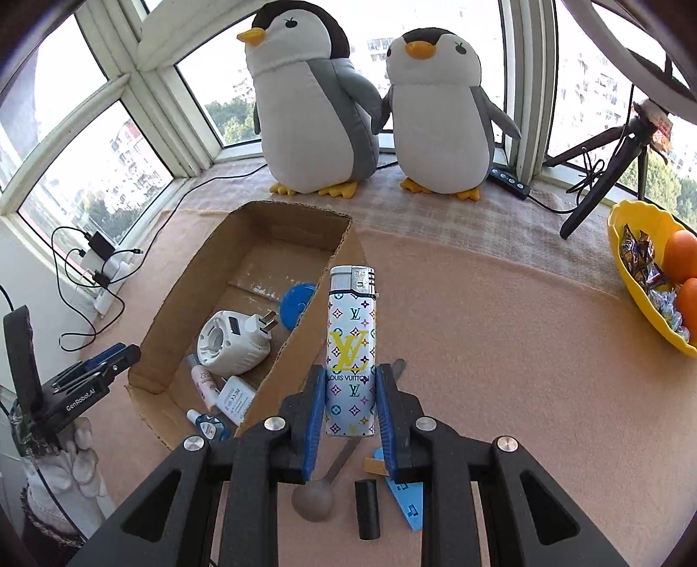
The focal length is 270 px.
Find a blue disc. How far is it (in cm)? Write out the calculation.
Pixel: (299, 296)
Opposite edges: (282, 323), (305, 283)
Apparent size = √((305 − 282)² + (323 − 283)²) = 46 px
Actual size ≈ 4.4 cm
Depth = focal length × actual size / apparent size = 270 × 4.4 / 46 = 25.8 cm
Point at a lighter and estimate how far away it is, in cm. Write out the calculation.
Pixel: (352, 284)
Opposite edges: (350, 436), (352, 266)
Apparent size = √((352 − 350)² + (436 − 266)²) = 170 px
Actual size ≈ 7.9 cm
Depth = focal length × actual size / apparent size = 270 × 7.9 / 170 = 12.5 cm
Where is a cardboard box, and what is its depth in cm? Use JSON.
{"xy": [269, 247], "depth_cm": 32.4}
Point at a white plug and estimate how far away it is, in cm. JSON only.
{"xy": [233, 341], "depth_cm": 20.9}
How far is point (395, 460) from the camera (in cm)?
6.6
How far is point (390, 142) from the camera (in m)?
0.372
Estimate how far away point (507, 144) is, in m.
0.284
